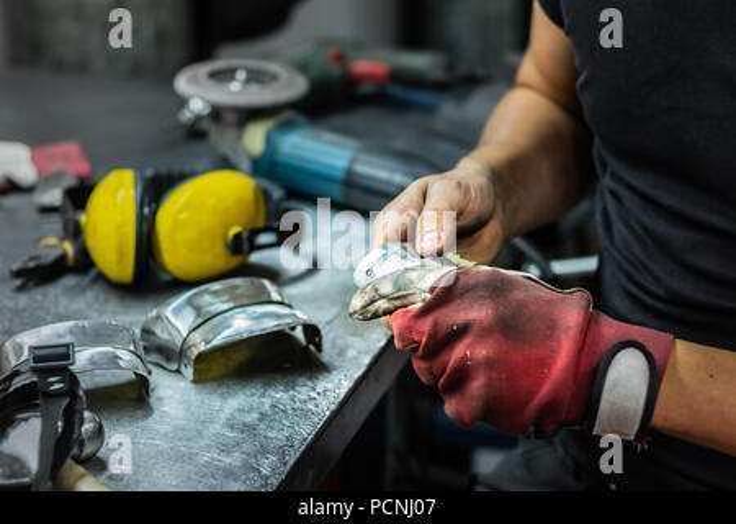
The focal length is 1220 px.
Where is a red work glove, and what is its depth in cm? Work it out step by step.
Position in the image: (532, 356)
Opposite edges: (391, 320), (656, 388)
Span in the image = sqrt((656 - 391)^2 + (388 - 320)^2) = 274 px
Actual span ≈ 17.6 cm
Distance = focal length * actual span / span in the image = 1220 * 17.6 / 274 = 78.4 cm
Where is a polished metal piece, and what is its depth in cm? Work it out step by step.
Position in the image: (219, 321)
Opposite edges: (141, 336), (300, 311)
Span in the image = sqrt((300 - 141)^2 + (336 - 311)^2) = 161 px
Actual span ≈ 11.9 cm
Distance = focal length * actual span / span in the image = 1220 * 11.9 / 161 = 90.2 cm
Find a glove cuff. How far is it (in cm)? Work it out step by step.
Position in the image: (623, 375)
Opposite edges: (620, 436), (628, 325)
Span in the image = sqrt((628 - 620)^2 + (436 - 325)^2) = 111 px
Actual span ≈ 7.2 cm
Distance = focal length * actual span / span in the image = 1220 * 7.2 / 111 = 79.1 cm
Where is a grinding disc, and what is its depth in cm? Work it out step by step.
Position in the image: (241, 84)
Opposite edges: (174, 81), (308, 85)
Span in the image = sqrt((308 - 174)^2 + (85 - 81)^2) = 134 px
Actual span ≈ 14.5 cm
Distance = focal length * actual span / span in the image = 1220 * 14.5 / 134 = 132.0 cm
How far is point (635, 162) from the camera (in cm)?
93.7
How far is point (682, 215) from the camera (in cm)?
89.6
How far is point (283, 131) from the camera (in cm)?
127.0
